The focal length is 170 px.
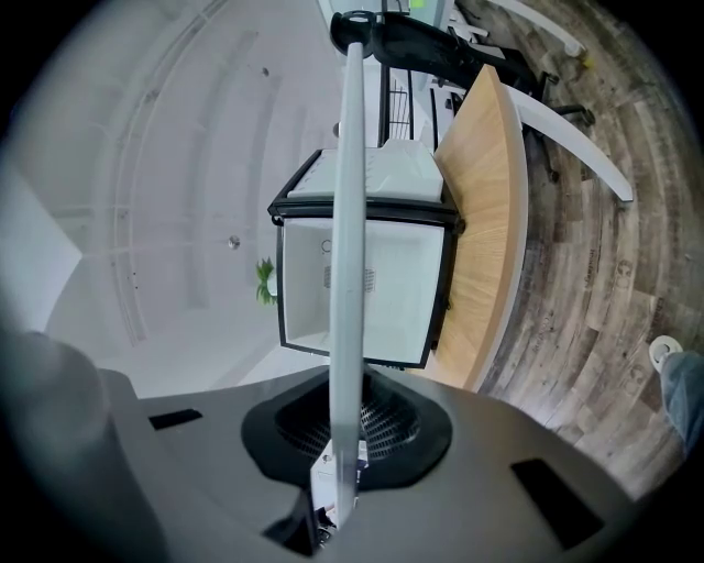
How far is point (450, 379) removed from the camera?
13.09 inches

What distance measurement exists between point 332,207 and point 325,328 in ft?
1.350

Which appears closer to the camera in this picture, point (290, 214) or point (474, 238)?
point (474, 238)

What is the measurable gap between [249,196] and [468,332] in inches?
143.38

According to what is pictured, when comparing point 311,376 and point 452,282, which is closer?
point 311,376

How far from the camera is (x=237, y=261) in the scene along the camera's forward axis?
8.662 ft

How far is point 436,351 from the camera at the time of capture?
0.439m

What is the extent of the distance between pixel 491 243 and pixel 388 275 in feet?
1.272

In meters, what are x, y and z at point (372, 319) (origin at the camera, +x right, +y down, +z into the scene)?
(0.071, 0.148, 0.651)

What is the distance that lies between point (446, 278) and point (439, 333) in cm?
15.7

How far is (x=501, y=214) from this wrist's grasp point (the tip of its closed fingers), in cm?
30.9

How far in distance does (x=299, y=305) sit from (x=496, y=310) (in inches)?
20.77

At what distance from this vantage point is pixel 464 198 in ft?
1.062

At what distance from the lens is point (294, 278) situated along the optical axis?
49.8cm

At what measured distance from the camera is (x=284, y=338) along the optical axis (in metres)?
0.495

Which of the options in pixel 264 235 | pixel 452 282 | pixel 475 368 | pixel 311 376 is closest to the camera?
pixel 311 376

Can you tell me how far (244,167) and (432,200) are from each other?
11.579 feet

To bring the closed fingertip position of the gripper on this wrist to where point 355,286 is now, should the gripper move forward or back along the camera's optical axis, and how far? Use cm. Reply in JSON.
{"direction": "back", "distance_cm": 3.3}

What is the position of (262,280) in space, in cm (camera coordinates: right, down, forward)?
(-33.8, -0.5, 56.6)

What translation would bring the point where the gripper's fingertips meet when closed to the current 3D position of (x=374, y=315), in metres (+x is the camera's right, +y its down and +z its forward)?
(0.086, 0.076, 0.540)

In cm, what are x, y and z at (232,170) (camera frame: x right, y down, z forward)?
(-207.4, -190.2, 214.6)

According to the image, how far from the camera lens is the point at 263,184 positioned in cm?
286.8

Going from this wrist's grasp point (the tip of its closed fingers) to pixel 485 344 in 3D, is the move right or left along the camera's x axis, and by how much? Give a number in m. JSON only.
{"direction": "right", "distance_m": 0.242}

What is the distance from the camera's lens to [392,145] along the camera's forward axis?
466 mm

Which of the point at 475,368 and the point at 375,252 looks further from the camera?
the point at 375,252

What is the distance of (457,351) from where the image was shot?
0.328 m

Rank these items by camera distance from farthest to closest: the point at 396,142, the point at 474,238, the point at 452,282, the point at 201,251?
the point at 201,251, the point at 396,142, the point at 452,282, the point at 474,238
